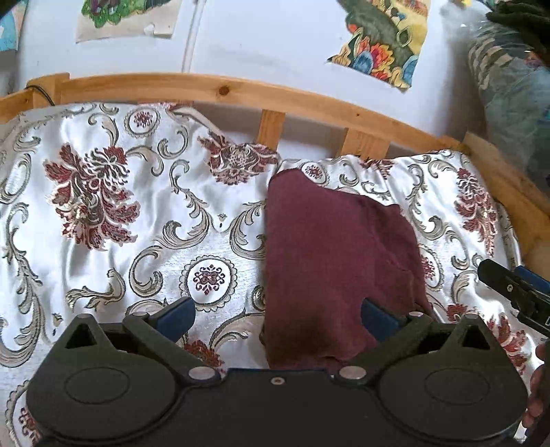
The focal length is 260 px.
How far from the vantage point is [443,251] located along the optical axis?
0.376 meters

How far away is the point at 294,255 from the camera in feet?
0.929

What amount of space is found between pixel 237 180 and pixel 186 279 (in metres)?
0.215

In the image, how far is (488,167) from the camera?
49.4 centimetres

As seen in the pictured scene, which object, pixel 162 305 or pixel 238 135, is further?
pixel 238 135

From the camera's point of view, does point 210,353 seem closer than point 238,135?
Yes

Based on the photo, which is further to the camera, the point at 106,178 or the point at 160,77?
the point at 160,77

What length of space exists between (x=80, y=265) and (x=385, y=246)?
0.364 meters

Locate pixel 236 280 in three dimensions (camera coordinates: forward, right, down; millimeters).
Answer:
(289, -48, 49)

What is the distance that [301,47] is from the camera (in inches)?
17.78

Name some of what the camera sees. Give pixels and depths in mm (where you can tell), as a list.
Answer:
- small maroon garment (330,261)
- wooden bed rail (241,93): 441 mm
- floral white bedspread (113,213): 284 mm

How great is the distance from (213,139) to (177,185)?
12.7 centimetres

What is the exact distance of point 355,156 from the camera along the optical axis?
530mm

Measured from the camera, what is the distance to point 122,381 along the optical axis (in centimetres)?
4.9

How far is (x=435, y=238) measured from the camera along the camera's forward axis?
39.4 centimetres

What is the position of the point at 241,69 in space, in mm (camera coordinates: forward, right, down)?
(466, -80, -359)

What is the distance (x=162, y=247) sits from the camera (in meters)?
0.298

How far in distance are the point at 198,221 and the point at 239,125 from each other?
0.267m
